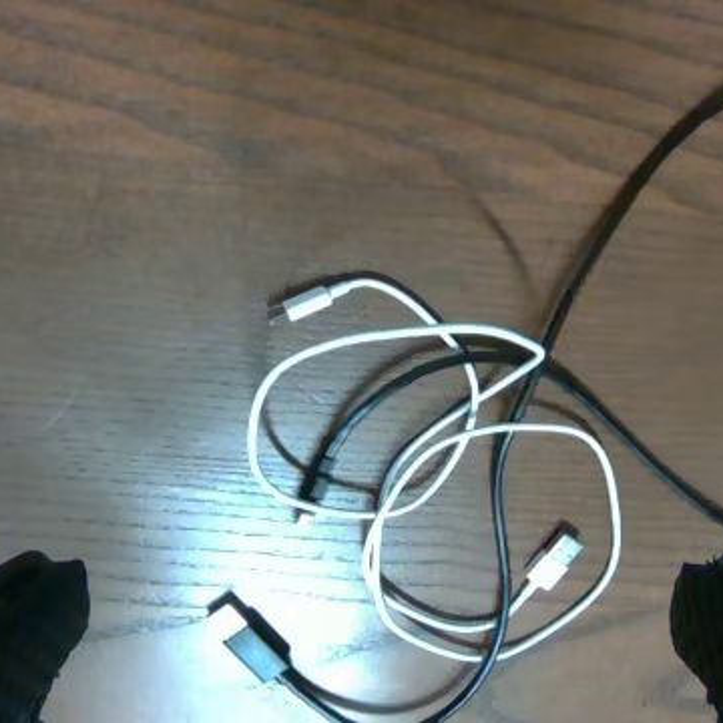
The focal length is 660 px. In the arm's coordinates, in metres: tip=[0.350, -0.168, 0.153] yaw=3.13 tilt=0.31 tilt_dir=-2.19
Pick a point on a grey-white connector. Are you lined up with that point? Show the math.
Grey-white connector: pixel (551, 563)
Going straight down, the gripper lands at: (307, 366)
Offset right in the image ≈ 0.103 m
Offset up in the image ≈ -0.089 m
Image right, in the arm's axes = (cos(yaw), sin(yaw)) = (cos(3.13), sin(3.13)) = (-1.000, 0.012)
Image up, in the arm's axes = (-sin(yaw), cos(yaw)) = (-0.012, -1.000)
Move = offset right · image right + offset up · image up = 0.103 · (-1.000, 0.012) + (-0.089) · (-0.012, -1.000) = (-0.102, 0.090) m
New position = tip + move = (0.350, -0.168) + (-0.102, 0.090) = (0.248, -0.078) m
Distance to move = √((-0.102)² + 0.090²) = 0.136 m
Lined up (within 0.02 m)? 0.136 ≥ 0.02, so no
